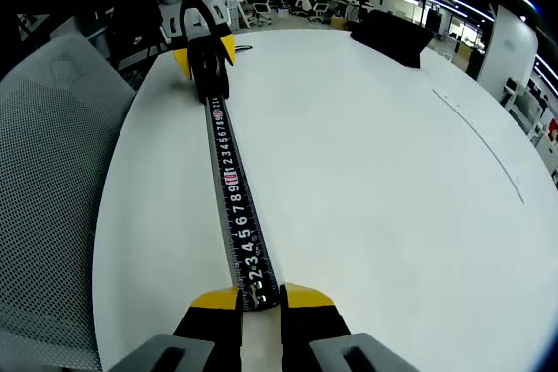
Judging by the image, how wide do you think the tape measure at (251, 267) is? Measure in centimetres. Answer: Roughly 2.5 centimetres
